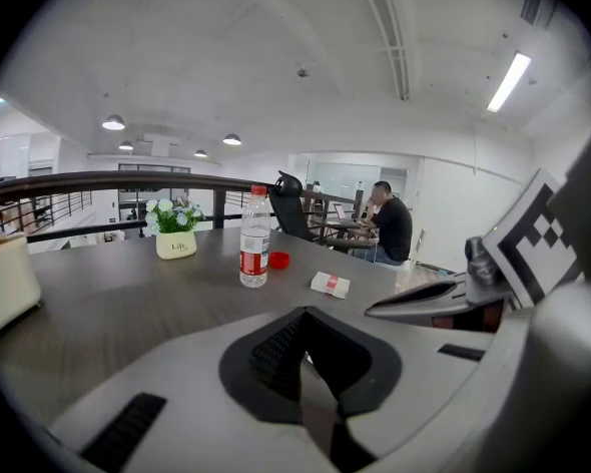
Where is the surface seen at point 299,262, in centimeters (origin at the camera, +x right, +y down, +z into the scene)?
(1.2, 8.4, 49.2)

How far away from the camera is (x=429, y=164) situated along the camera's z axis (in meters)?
2.088

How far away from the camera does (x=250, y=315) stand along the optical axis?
0.246 meters

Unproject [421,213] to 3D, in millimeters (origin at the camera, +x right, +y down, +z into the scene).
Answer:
(2404, -421, 2362)

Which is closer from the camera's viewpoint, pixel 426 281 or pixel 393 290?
pixel 393 290

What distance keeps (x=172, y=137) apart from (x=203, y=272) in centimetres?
577.2

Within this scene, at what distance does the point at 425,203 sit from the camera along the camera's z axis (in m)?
2.287

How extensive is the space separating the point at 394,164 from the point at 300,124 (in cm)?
279.7

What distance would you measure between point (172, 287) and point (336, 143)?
357.4cm

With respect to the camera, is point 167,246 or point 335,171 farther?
point 335,171

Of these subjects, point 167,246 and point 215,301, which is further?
point 167,246

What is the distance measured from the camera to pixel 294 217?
41.89 inches

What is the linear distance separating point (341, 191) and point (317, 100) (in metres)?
2.685

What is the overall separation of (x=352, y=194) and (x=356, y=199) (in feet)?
5.232

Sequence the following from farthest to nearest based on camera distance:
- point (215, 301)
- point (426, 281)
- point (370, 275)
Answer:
point (426, 281), point (370, 275), point (215, 301)

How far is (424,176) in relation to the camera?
2.205 m

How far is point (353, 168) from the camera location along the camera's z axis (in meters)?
4.249

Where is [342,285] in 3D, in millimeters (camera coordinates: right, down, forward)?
(111, 117, 344)

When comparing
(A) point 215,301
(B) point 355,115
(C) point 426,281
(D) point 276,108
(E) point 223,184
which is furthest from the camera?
(D) point 276,108

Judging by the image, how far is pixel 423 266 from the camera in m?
2.404

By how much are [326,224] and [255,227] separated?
3.477ft

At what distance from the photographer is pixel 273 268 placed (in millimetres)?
426

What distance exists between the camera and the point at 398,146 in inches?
88.03
